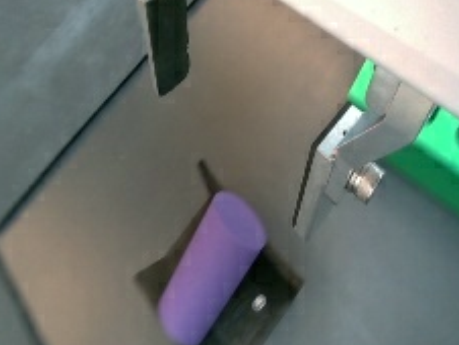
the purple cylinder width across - 0.05 m.
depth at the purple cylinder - 0.24 m.
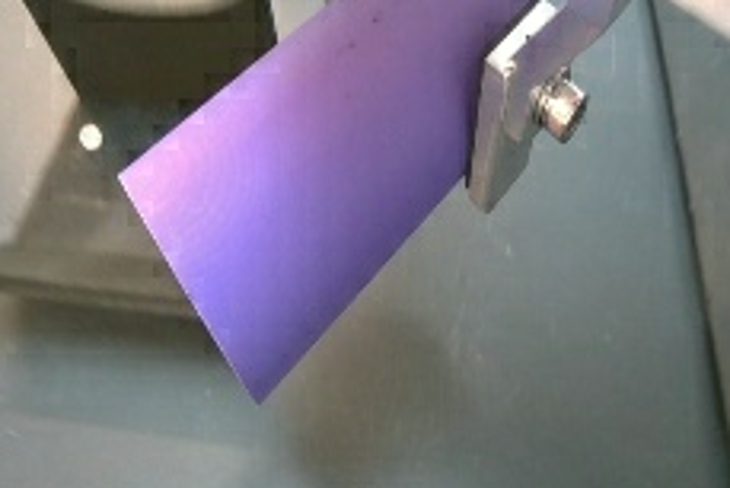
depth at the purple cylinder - 0.10 m.
